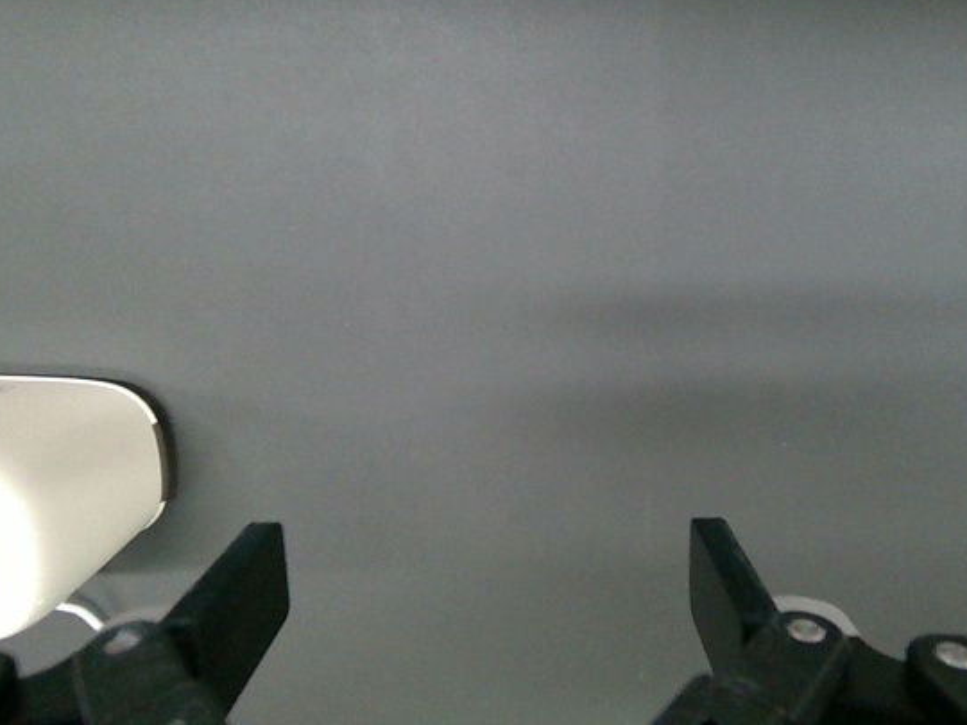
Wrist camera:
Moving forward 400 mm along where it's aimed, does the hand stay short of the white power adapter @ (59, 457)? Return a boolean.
false

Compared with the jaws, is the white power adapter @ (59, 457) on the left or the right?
left

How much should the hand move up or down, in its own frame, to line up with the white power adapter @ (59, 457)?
down: 69 mm

